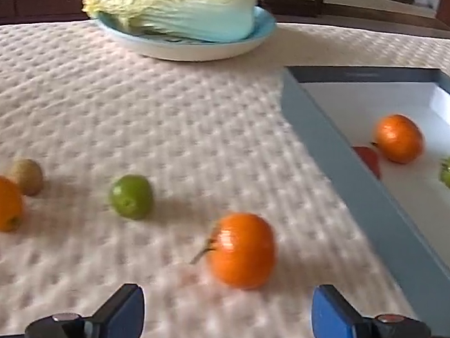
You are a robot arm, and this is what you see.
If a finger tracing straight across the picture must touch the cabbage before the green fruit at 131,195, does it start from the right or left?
right

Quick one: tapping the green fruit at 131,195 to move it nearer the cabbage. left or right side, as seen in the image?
left

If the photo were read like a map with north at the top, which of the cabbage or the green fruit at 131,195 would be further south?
the green fruit

